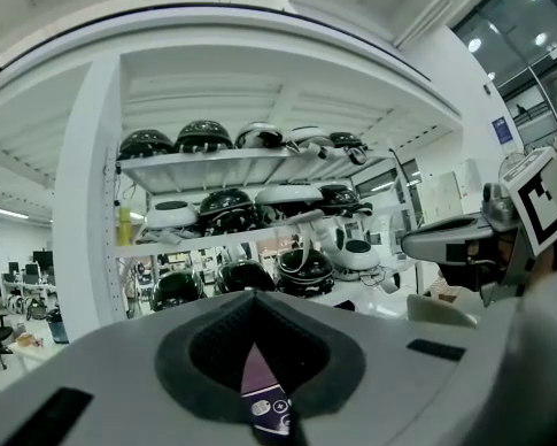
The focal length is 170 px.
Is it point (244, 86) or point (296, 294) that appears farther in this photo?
point (244, 86)

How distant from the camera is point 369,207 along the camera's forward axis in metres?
0.98

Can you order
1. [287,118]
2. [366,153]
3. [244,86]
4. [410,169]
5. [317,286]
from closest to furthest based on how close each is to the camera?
[317,286]
[366,153]
[244,86]
[287,118]
[410,169]

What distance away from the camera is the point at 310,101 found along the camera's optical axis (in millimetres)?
1852

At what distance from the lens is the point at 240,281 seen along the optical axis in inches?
34.51

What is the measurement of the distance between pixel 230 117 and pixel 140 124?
1102mm

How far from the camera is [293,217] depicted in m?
0.84

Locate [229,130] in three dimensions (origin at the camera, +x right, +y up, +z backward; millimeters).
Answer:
(-647, 1257, -2091)

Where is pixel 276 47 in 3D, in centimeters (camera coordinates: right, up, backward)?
(3.1, 122.4, -88.3)

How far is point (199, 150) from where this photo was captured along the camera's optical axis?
72.1 cm

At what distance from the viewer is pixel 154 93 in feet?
3.72

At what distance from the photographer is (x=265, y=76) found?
1348 millimetres

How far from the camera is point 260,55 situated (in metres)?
0.91

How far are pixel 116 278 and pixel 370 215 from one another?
4.397 ft

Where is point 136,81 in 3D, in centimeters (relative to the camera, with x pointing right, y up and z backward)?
(-121.9, 124.7, -92.0)

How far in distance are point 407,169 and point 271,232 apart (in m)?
5.05

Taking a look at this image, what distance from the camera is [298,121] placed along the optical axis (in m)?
2.23

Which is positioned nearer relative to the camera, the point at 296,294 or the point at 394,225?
the point at 296,294

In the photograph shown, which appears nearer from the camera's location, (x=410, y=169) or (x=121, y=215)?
(x=121, y=215)

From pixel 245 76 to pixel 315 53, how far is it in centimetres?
68.4

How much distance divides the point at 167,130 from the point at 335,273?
7.819ft

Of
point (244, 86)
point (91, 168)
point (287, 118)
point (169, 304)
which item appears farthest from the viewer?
point (287, 118)

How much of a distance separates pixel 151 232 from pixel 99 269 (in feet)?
0.93
